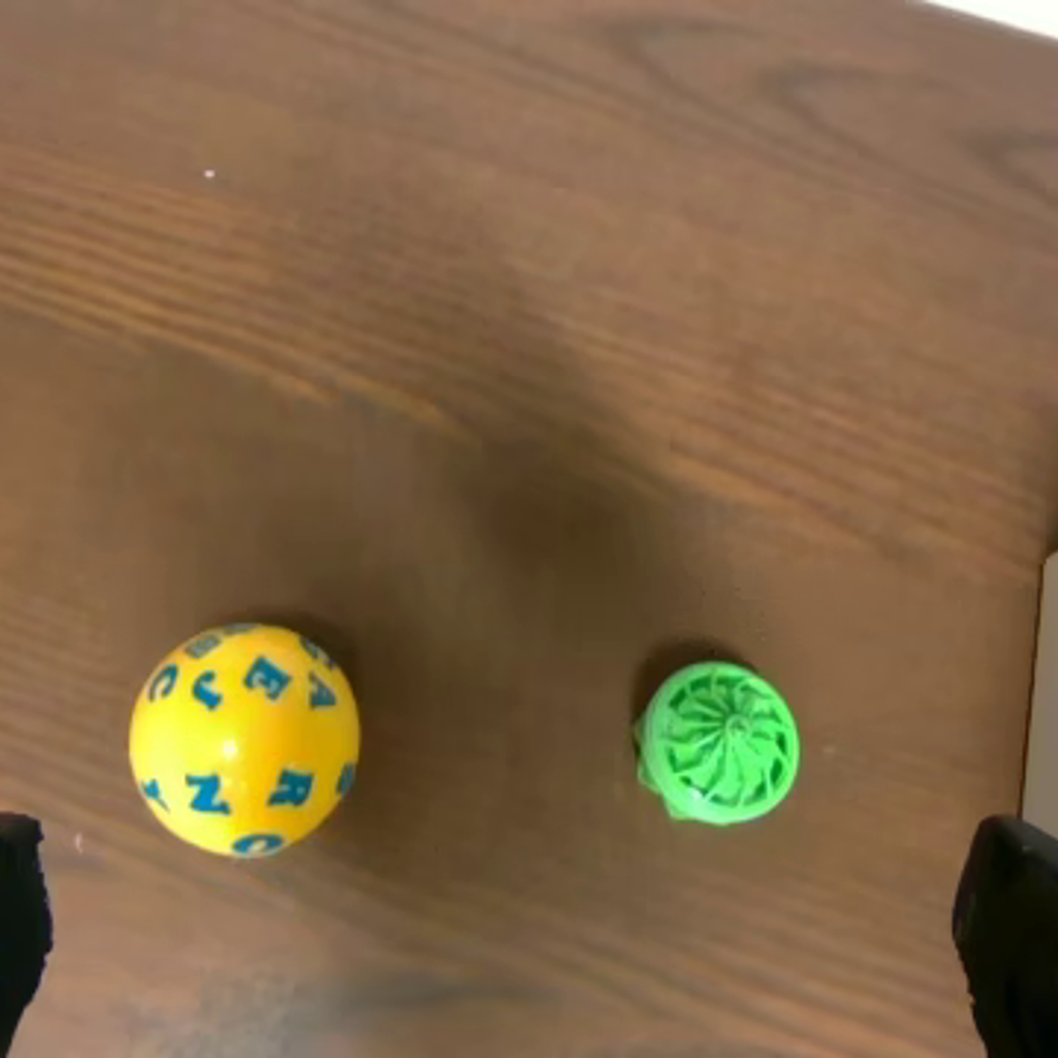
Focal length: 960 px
| the yellow lettered ball - width | 6 cm. |
| distance from camera to the yellow lettered ball | 25 cm. |
